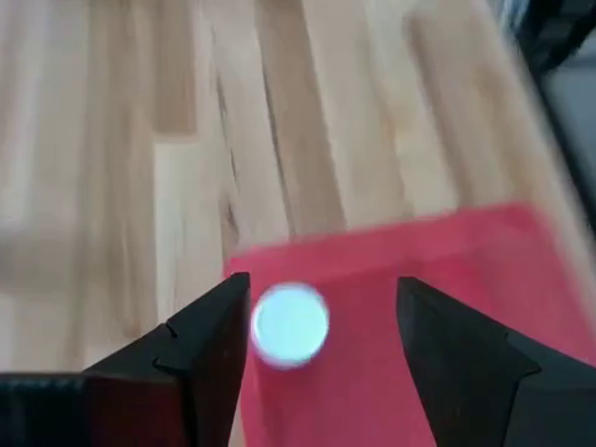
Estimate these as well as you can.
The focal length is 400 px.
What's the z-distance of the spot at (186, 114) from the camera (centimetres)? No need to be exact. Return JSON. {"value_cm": 31}
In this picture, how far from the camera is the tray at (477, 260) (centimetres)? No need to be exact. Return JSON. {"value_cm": 29}
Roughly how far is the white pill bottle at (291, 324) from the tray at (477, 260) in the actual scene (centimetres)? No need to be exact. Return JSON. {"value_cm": 16}
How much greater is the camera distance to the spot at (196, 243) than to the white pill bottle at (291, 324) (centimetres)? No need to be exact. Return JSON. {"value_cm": 9}
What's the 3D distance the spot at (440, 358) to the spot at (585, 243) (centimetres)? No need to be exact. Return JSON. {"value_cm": 29}
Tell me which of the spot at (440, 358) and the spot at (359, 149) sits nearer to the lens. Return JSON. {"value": "spot at (440, 358)"}
